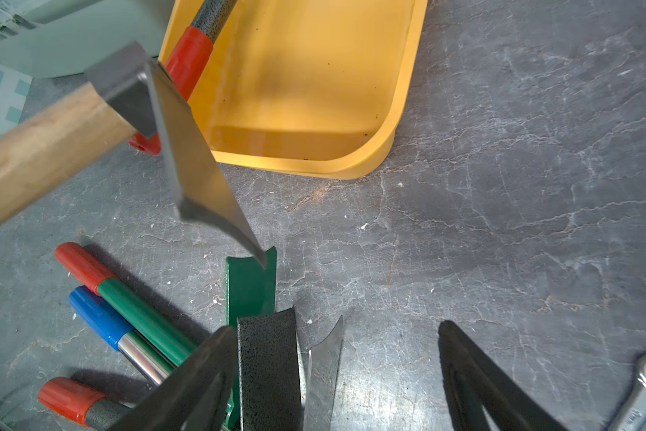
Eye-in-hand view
| gripper lateral delta to the wooden handle at (75,130) (inches; use signs: + is right) | -5.1 |
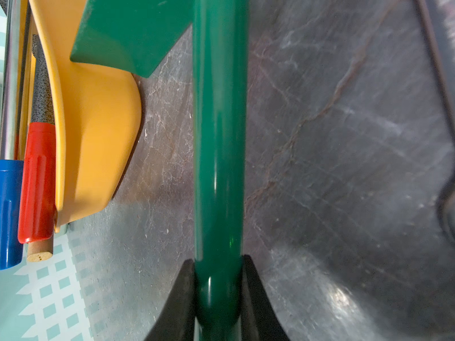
| gripper lateral delta to the green blade at (127,34) (inches; positive means right) | -2.3 |
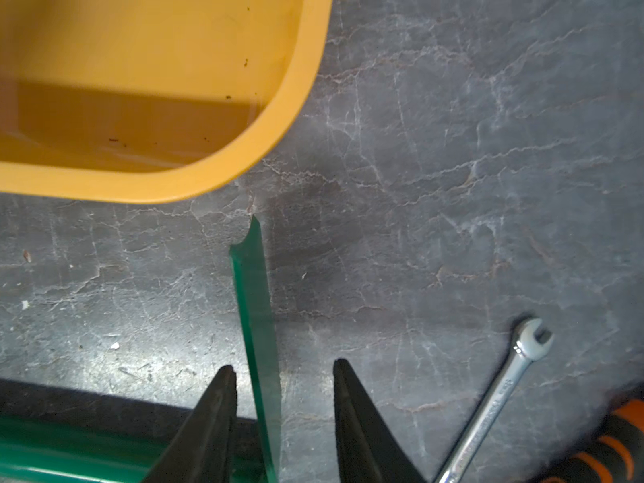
| gripper lateral delta to the wrench at (531,347) (inches; count right as positive) | 5.3 |
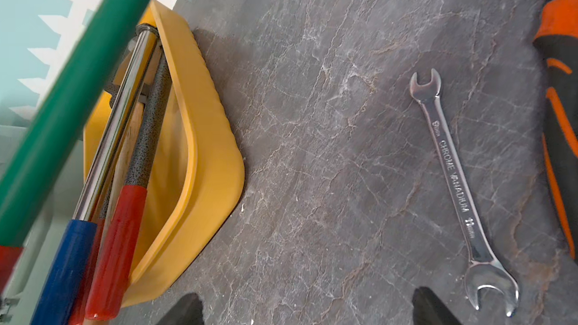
| gripper lateral delta to the blue grip at (51,314) (inches; positive means right) | -9.0 |
